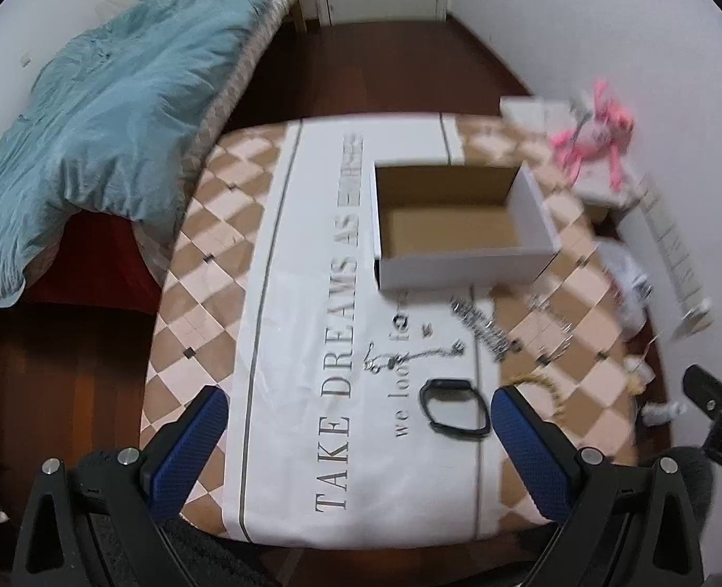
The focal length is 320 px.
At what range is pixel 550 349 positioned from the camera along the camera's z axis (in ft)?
0.985

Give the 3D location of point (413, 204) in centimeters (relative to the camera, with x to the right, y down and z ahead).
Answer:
(6.5, -11.0, 38.3)

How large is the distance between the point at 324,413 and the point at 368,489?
86 mm

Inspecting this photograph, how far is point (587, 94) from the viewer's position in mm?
719

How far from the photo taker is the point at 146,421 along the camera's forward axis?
28.9cm

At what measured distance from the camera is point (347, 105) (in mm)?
1207

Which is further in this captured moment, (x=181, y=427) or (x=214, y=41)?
(x=214, y=41)

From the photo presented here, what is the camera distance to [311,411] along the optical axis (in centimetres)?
29.3

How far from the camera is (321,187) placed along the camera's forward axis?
1.343ft

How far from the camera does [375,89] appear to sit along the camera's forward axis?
4.131 feet

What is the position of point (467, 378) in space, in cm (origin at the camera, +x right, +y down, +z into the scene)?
(10.5, 8.4, 29.7)

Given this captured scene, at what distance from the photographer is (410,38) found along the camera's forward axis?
1549 mm

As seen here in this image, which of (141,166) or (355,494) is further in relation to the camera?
(141,166)

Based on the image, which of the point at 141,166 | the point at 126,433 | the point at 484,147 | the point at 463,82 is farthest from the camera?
the point at 463,82

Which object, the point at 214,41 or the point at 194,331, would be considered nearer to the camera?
the point at 194,331

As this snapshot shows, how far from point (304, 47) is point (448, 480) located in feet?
7.250

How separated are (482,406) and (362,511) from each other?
15.3 cm

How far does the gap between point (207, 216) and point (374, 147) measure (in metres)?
0.259

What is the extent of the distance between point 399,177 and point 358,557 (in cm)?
76.9

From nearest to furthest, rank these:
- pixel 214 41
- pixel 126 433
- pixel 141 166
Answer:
pixel 141 166
pixel 214 41
pixel 126 433

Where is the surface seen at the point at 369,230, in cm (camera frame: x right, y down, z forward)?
(1.0, -7.5, 37.5)

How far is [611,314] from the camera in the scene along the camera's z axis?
1.009ft

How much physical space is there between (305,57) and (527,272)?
6.126 ft
